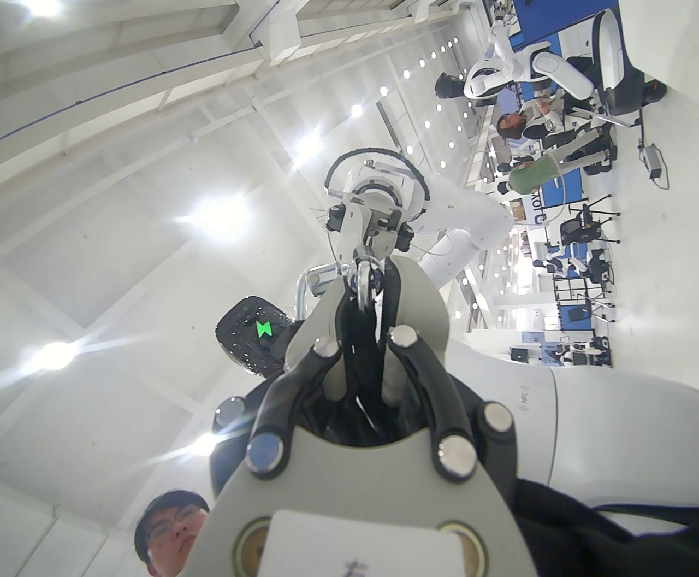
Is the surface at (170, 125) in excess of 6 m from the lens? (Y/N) N
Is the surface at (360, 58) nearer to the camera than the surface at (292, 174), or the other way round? the surface at (292, 174)
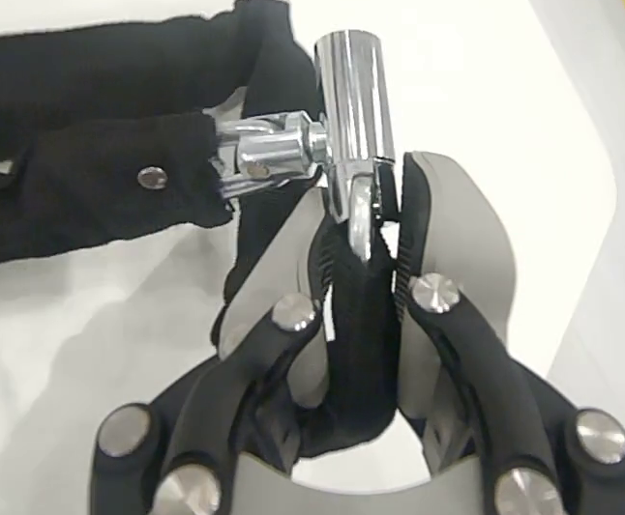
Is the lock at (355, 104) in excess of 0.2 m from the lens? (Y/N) N
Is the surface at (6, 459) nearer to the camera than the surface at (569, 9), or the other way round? the surface at (6, 459)
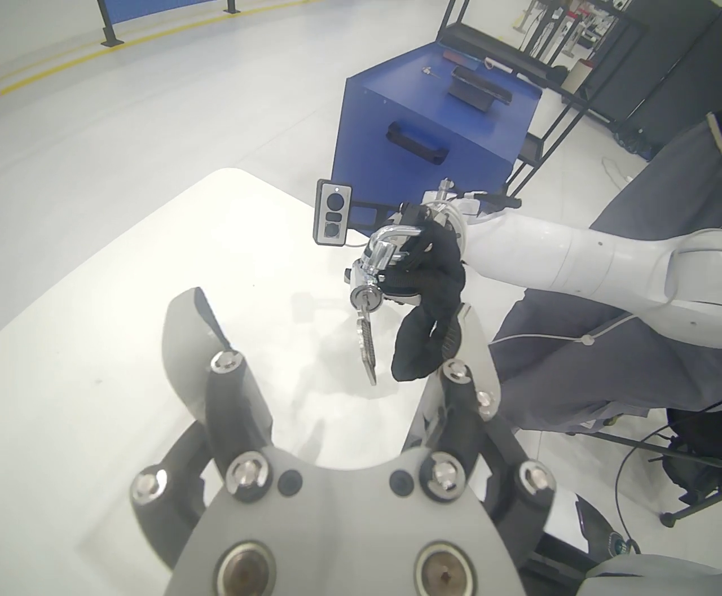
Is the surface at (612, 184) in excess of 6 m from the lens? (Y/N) N
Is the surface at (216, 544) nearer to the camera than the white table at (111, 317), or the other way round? the surface at (216, 544)
